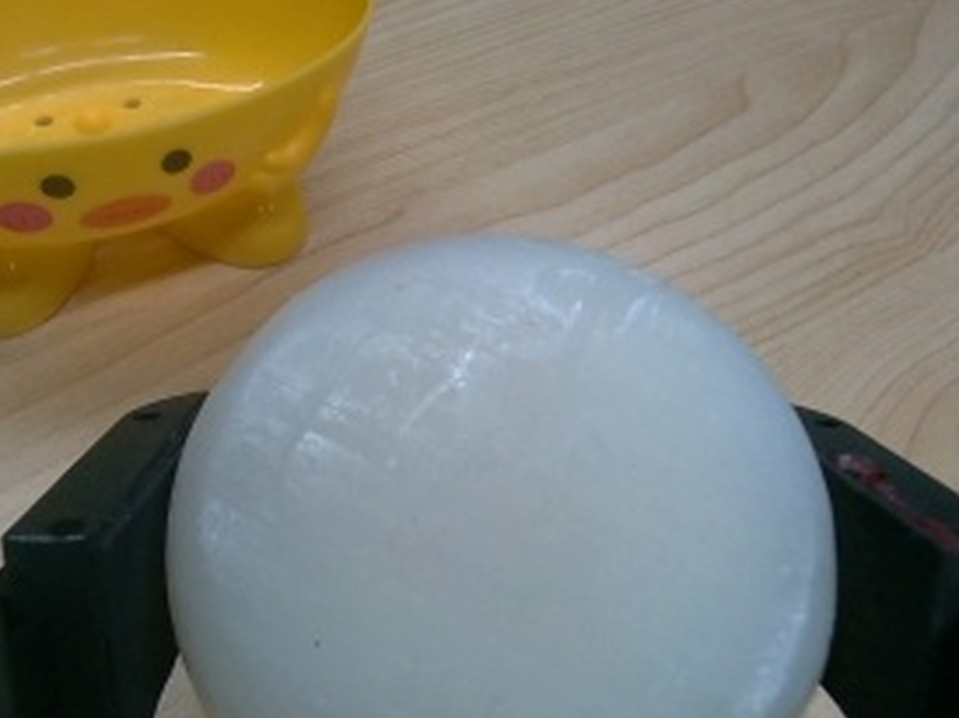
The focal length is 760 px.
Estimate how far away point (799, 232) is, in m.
0.22
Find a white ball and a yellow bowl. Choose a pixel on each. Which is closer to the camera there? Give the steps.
White ball: at (498, 548), depth ≈ 6.7 cm
Yellow bowl: at (15, 120), depth ≈ 17.3 cm
Depths: 6.7 < 17.3
Closer to the camera: white ball
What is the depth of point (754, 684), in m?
0.07
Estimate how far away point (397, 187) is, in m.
0.21
